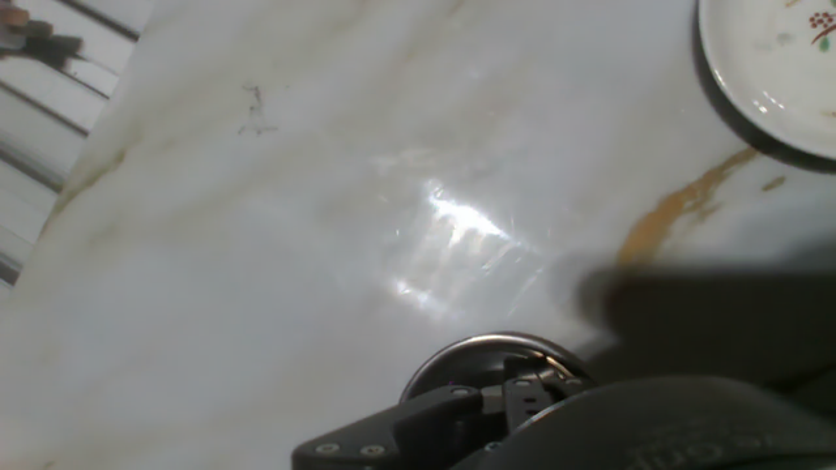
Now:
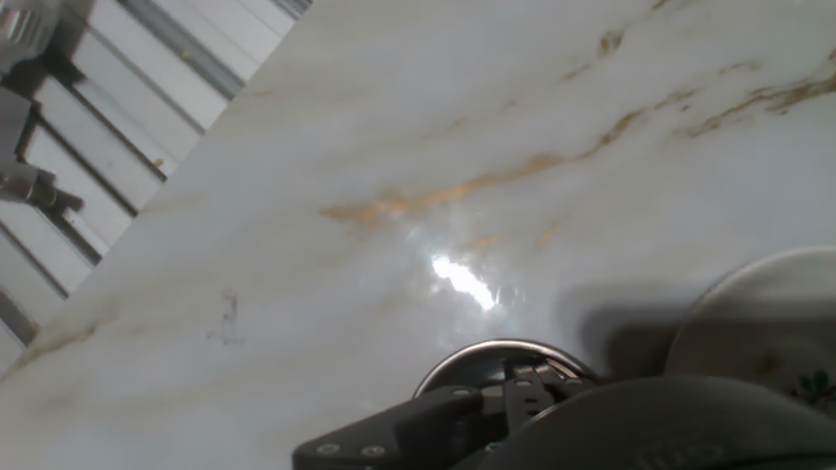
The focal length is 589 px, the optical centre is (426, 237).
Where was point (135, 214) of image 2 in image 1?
[137, 38]
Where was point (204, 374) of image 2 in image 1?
[243, 169]
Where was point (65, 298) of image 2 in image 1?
[86, 136]
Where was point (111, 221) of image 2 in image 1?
[115, 50]
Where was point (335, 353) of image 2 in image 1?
[367, 115]
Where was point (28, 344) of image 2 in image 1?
[59, 191]
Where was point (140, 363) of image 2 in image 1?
[177, 177]
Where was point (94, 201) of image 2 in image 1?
[94, 38]
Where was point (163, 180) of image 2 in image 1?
out of view
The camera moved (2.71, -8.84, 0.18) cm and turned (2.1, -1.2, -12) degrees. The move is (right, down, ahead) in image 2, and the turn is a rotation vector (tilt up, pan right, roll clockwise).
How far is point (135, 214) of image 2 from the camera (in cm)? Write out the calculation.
In image 1: (137, 38)
Lens distortion: small
With the camera's turn undone = (137, 38) rotated by (-2.1, 1.2, 12) degrees = (200, 10)
Disparity in y = 10 - 214 = -204 px
Pixels from centre = 10 - 237 = -227 px
Depth = (focal length * move down - pixels from centre * move ahead) / disparity = (589 * (-8.84) - (-227) * 0.18) / (-204) = (-5206.76 - (-40.86)) / (-204) = -5165.9 / (-204) = 25.3 cm
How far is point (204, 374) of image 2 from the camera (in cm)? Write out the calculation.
In image 1: (243, 169)
Lens distortion: small
With the camera's turn undone = (243, 169) rotated by (-2.1, 1.2, 12) degrees = (273, 156)
Disparity in y = 156 - 374 = -218 px
Pixels from centre = 156 - 237 = -81 px
Depth = (focal length * move down - pixels from centre * move ahead) / disparity = (589 * (-8.84) - (-81) * 0.18) / (-218) = (-5206.76 - (-14.58)) / (-218) = -5192.18 / (-218) = 23.8 cm
